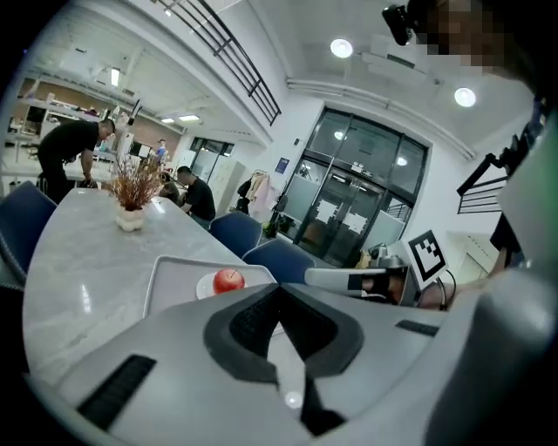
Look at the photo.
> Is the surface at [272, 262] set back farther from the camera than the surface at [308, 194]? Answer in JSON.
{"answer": false}
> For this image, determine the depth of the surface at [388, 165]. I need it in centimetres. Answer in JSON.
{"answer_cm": 289}
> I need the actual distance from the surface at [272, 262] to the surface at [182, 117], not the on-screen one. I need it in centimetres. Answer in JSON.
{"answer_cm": 516}
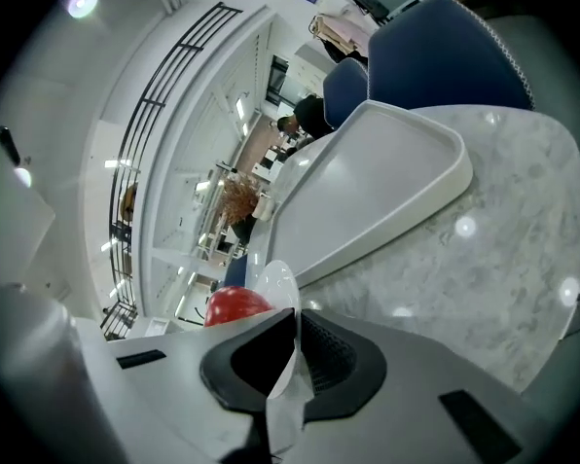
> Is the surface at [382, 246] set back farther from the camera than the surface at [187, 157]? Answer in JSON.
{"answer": false}
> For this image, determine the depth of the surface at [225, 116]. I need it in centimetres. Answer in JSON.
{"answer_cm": 347}
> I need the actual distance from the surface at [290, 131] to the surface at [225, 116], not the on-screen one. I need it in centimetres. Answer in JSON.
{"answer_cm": 350}
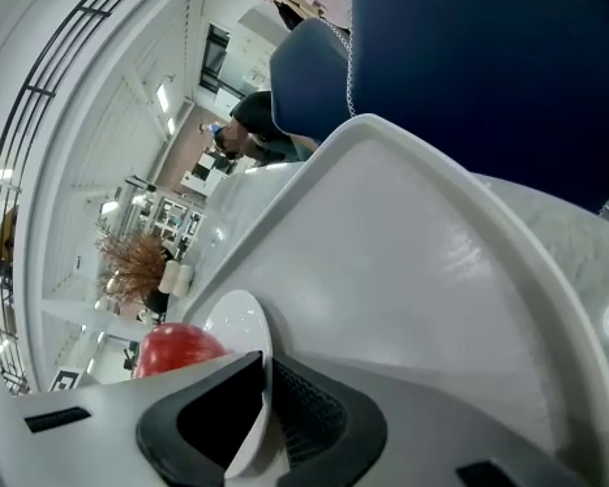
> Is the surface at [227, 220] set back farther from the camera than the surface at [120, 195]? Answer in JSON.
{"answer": false}
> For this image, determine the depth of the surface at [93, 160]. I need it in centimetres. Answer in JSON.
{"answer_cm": 202}
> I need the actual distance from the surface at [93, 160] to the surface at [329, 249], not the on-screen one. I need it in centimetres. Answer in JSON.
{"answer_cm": 416}
